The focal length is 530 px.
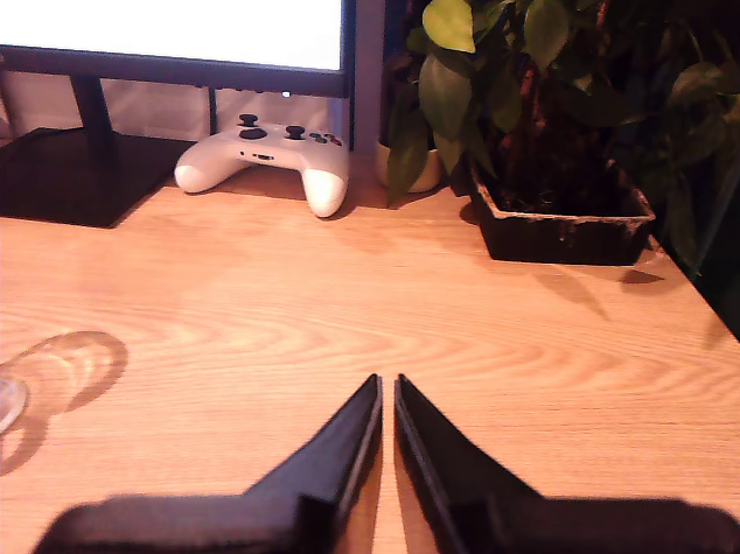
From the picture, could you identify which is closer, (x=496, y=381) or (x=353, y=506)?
(x=353, y=506)

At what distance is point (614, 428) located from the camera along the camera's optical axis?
27.5 cm

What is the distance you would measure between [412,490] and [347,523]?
19mm

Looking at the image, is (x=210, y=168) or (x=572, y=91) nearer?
(x=572, y=91)

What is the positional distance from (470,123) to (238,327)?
0.224 metres

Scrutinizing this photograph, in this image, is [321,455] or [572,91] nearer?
[321,455]

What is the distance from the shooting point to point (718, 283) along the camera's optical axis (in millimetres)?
416

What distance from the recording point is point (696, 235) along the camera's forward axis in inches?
16.53

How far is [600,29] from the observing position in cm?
36.8

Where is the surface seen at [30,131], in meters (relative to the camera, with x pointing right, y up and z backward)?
(-0.378, 0.163, -0.600)

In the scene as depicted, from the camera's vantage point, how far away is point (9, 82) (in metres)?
0.569

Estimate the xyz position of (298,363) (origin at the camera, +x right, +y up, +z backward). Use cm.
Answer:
(-4.2, -5.0, -30.8)

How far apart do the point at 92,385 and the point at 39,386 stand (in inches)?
1.09

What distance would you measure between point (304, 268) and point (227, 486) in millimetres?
180

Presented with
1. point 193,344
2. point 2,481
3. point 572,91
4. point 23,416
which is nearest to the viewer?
point 2,481

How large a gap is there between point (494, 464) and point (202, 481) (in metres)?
0.194

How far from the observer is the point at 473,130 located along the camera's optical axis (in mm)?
399

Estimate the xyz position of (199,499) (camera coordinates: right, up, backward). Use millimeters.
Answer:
(-19, -24, -58)

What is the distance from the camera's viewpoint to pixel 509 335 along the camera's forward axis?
0.334 meters

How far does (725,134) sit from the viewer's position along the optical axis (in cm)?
31.4

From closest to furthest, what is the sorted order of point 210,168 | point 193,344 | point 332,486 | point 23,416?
1. point 332,486
2. point 23,416
3. point 193,344
4. point 210,168

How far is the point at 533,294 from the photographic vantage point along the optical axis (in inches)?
14.63

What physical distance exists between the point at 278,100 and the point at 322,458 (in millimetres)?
526
